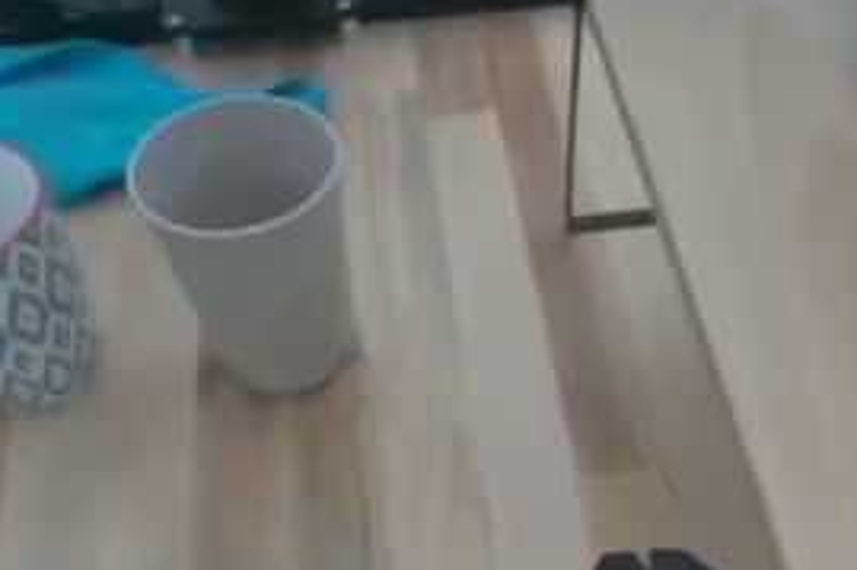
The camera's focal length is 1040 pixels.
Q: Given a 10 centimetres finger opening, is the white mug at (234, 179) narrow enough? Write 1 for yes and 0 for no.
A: 1
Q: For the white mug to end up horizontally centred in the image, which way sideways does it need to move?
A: right
